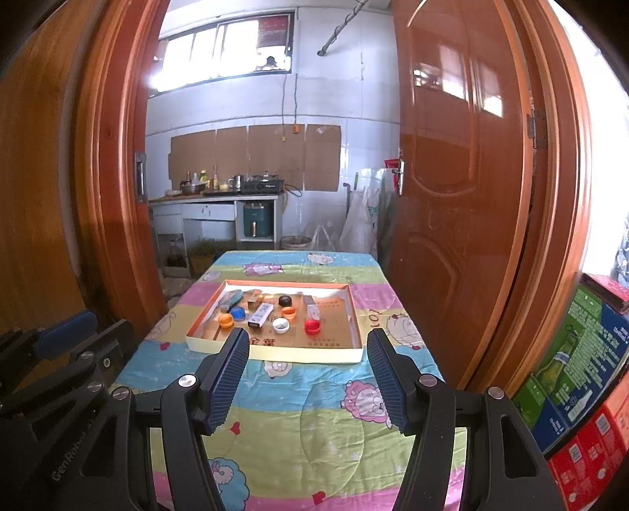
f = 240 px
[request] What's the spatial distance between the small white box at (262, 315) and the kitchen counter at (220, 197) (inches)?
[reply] That's roughly 61.9 in.
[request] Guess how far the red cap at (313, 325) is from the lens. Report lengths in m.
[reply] The depth is 0.454 m.
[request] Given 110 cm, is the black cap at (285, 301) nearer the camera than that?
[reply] yes
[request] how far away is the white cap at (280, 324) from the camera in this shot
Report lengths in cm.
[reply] The camera is 45.6 cm from the white cap at (280, 324).
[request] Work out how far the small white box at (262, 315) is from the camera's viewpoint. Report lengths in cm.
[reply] About 46.4 cm.
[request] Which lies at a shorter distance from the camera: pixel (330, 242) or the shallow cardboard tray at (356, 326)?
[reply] It's the shallow cardboard tray at (356, 326).
